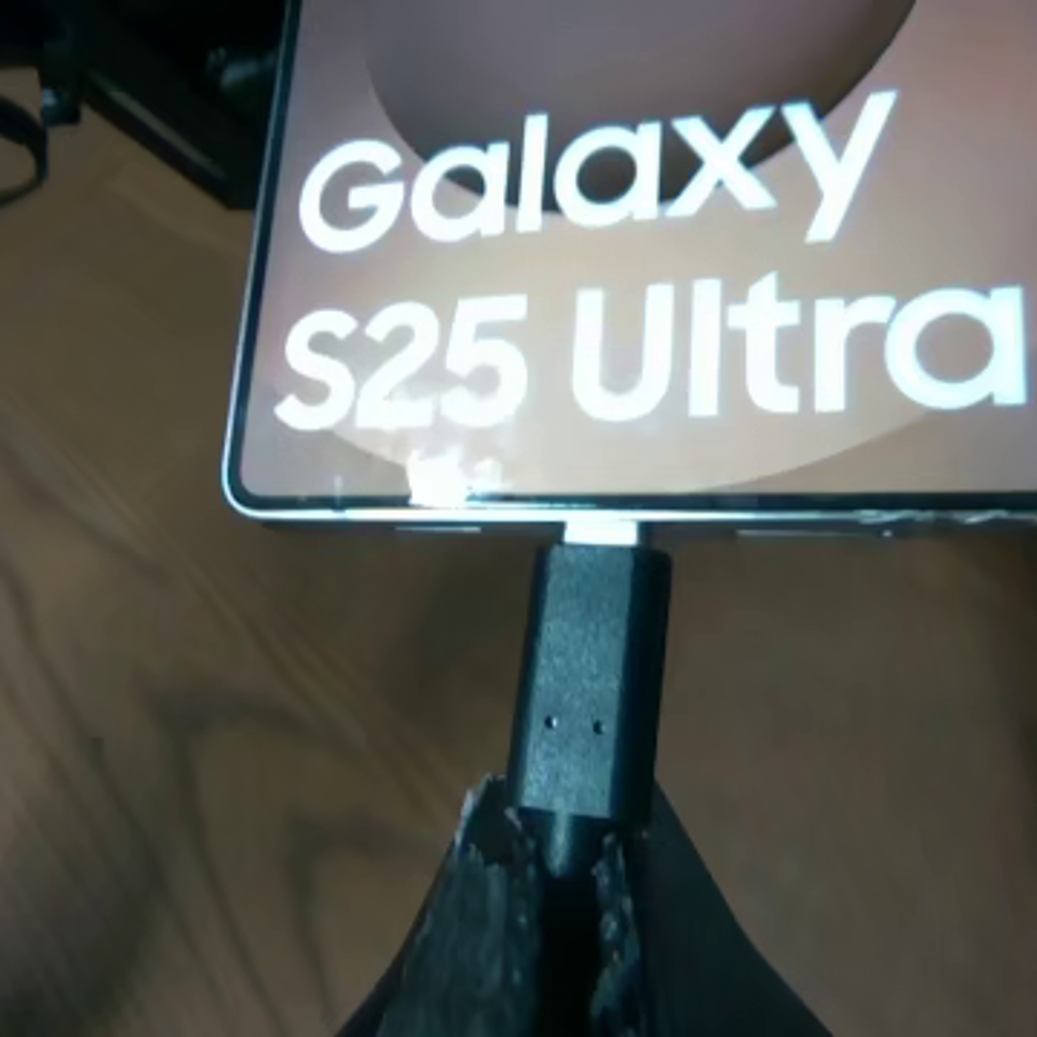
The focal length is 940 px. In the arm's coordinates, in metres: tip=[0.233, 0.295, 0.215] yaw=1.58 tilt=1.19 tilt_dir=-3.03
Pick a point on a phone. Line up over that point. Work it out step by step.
Phone: at (669, 275)
Where the gripper would land: (538, 856)
Error right in the image ≈ 0.023 m
Error up in the image ≈ 0.035 m
Image right, in the arm's axes = (cos(yaw), sin(yaw)) = (cos(1.58), sin(1.58)) = (-0.009, 1.000)
Image up, in the arm's axes = (-sin(yaw), cos(yaw)) = (-1.000, -0.009)
Move = error right · image right + error up · image up = 0.023 · (-0.009, 1.000) + 0.035 · (-1.000, -0.009) = (-0.035, 0.023) m
Goal = tip + move = (0.233, 0.295) + (-0.035, 0.023) = (0.198, 0.318) m
Length of the move = √((-0.035)² + 0.023²) = 0.042 m
Lined up before the move (within 0.02 m)? 0.042 ≥ 0.02, so no
